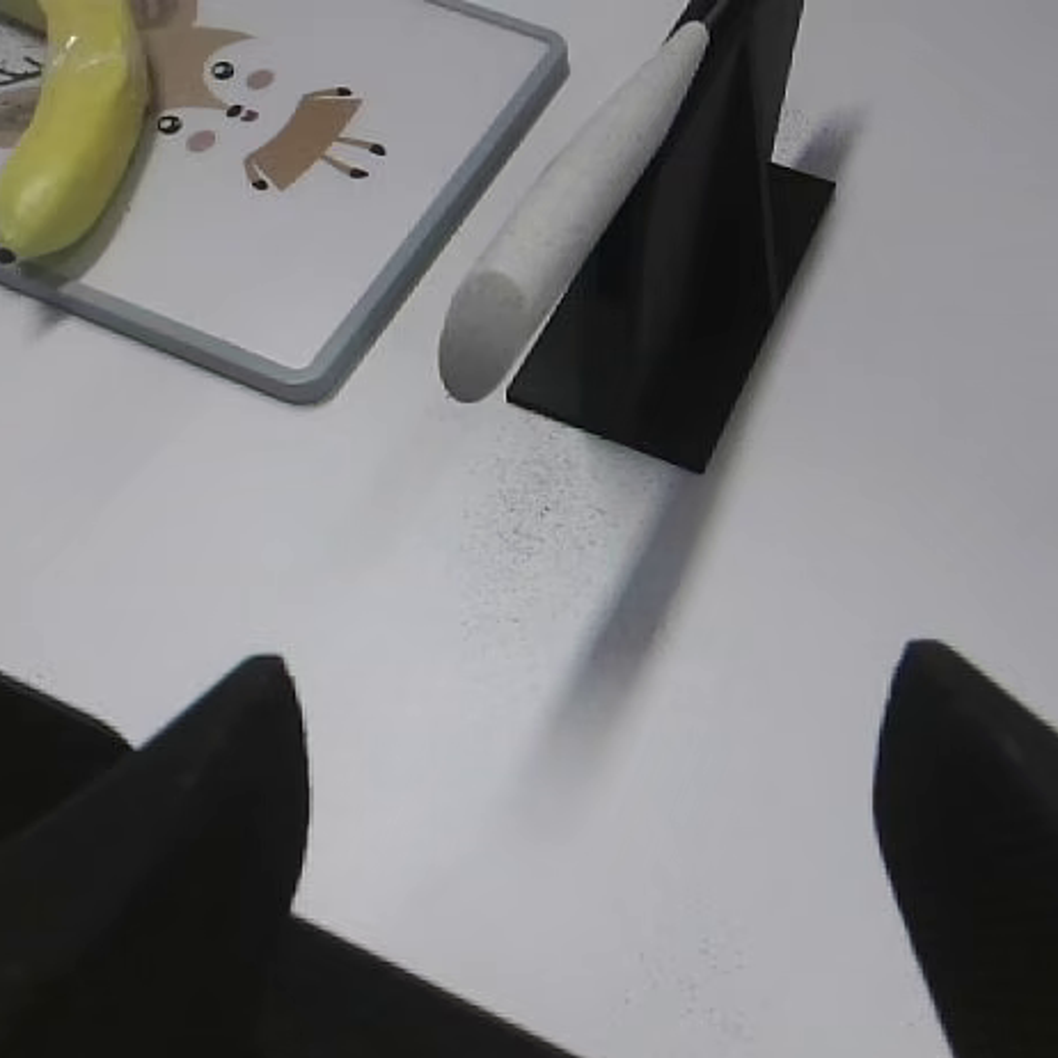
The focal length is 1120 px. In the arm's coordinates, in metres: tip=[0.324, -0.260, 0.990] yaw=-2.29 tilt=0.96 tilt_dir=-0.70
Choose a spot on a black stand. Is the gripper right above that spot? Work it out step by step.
Black stand: pixel (644, 356)
Where the gripper would land: (605, 1002)
Offset right in the picture: about 0.016 m
Offset up in the picture: about 0.190 m
Picture right, in the arm's axes = (cos(yaw), sin(yaw)) = (cos(-2.29), sin(-2.29)) = (-0.659, -0.752)
Picture up, in the arm's axes = (-sin(yaw), cos(yaw)) = (0.752, -0.659)
Move = offset right * picture right + offset up * picture up = 0.016 * (-0.659, -0.752) + 0.190 * (0.752, -0.659) = (0.132, -0.137) m
Goal = tip + move = (0.324, -0.260) + (0.132, -0.137) = (0.456, -0.397) m
Length of the move = sqrt(0.132^2 + (-0.137)^2) = 0.190 m
Lined up (within 0.02 m)? 0.190 >= 0.02, so no
